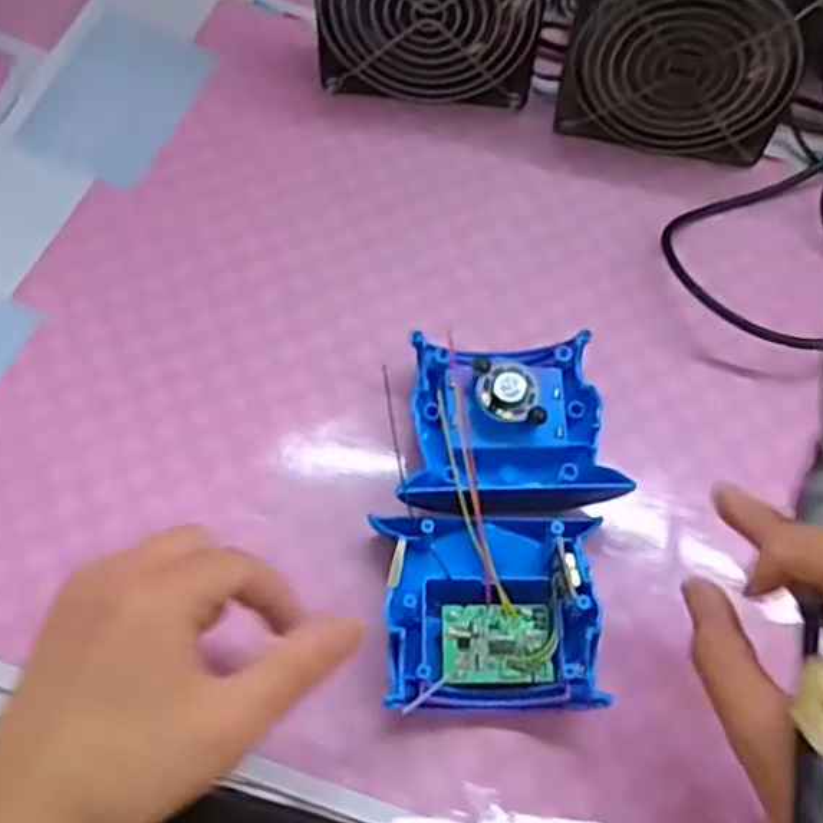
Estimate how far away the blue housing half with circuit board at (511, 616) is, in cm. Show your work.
Opposite edges: (384, 613), (601, 613)
True size: about 8.6 cm
Size in pixels = 601 - 384 = 217 px
Focal length: about 870 px
Depth = focal length * true size / size in pixels = 870 * 8.6 / 217 = 34.5 cm
